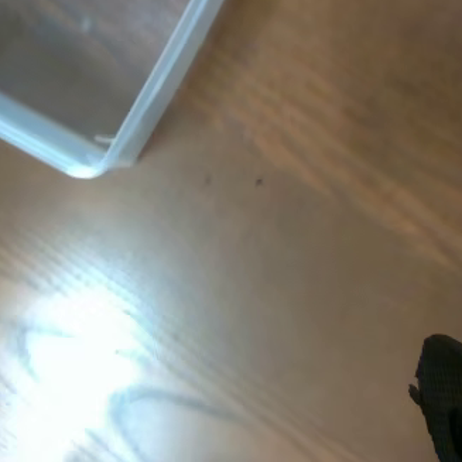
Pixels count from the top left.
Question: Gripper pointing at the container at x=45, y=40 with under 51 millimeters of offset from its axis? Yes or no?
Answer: no

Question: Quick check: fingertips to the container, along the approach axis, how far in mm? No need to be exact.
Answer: 307 millimeters

